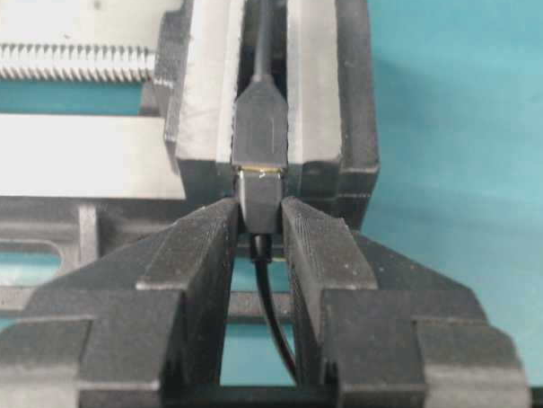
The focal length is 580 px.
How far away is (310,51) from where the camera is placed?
0.202m

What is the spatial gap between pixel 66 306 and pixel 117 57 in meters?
0.156

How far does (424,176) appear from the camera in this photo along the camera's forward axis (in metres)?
0.247

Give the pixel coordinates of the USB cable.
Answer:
(259, 205)

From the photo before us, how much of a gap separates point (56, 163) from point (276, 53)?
89 mm

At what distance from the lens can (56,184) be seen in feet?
0.670

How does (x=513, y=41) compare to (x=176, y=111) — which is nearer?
(x=176, y=111)

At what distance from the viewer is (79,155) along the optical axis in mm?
210

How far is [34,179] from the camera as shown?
0.205 m

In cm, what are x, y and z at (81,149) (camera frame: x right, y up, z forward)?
(-6.9, 2.0, 21.2)

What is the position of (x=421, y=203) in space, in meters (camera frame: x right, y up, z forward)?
(0.061, 0.000, 0.239)

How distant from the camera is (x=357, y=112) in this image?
0.198 m

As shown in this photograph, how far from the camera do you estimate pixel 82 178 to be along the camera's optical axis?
206mm

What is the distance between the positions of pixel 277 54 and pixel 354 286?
0.449 feet

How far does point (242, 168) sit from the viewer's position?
17.8 centimetres

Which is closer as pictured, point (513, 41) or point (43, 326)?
point (43, 326)

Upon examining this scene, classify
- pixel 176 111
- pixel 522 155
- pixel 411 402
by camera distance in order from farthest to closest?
1. pixel 522 155
2. pixel 176 111
3. pixel 411 402

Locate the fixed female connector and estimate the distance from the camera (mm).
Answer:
[259, 127], 184 mm
